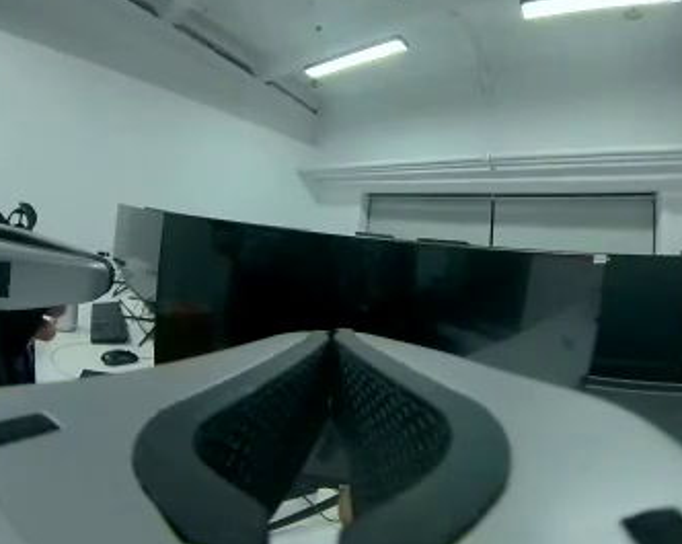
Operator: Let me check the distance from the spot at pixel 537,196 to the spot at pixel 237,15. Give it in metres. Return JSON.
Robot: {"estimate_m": 4.073}
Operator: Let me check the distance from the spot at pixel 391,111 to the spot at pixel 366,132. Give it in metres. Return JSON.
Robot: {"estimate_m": 0.486}
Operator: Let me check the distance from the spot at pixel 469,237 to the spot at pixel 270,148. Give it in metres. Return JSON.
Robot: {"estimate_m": 2.964}
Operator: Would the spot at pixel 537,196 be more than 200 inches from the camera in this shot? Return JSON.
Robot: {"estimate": false}
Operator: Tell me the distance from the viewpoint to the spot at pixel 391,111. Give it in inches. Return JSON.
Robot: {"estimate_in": 148.9}
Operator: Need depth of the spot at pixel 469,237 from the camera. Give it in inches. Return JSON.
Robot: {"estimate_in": 142.2}
